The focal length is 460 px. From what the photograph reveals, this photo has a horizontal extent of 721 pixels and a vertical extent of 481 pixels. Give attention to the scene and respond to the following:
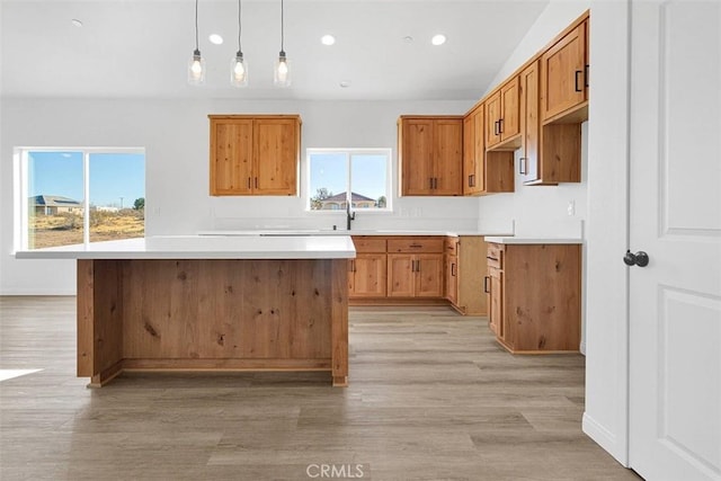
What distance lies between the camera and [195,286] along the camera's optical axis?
283cm

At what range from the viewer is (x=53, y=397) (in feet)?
8.17

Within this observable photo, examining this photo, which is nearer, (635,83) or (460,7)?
(635,83)

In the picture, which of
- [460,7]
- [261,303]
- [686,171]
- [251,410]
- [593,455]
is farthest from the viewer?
[460,7]

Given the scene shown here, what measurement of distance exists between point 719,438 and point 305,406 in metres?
1.70

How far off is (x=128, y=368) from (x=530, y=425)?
93.1 inches

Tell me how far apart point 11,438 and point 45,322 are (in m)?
2.70

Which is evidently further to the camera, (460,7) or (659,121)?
(460,7)

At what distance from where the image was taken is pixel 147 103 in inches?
227

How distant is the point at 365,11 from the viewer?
436 cm

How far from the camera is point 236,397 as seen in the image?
2.48 meters

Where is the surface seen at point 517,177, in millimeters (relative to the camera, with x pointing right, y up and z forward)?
(1595, 640, 4641)

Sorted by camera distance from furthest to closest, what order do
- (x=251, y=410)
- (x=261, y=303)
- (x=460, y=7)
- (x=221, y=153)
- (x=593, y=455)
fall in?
(x=221, y=153)
(x=460, y=7)
(x=261, y=303)
(x=251, y=410)
(x=593, y=455)

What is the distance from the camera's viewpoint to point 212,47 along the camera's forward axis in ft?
15.9

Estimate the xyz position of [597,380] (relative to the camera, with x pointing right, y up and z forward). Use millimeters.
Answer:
(1041, -613, 2008)

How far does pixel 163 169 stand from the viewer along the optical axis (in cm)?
578

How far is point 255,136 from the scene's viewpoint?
5316 millimetres

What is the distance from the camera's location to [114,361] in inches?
109

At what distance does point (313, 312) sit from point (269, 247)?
0.53 metres

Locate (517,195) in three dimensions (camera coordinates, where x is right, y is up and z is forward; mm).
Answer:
(1583, 454, 4605)

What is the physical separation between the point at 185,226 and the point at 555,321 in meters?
4.48

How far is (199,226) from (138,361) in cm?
317

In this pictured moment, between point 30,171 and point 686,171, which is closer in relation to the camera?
point 686,171
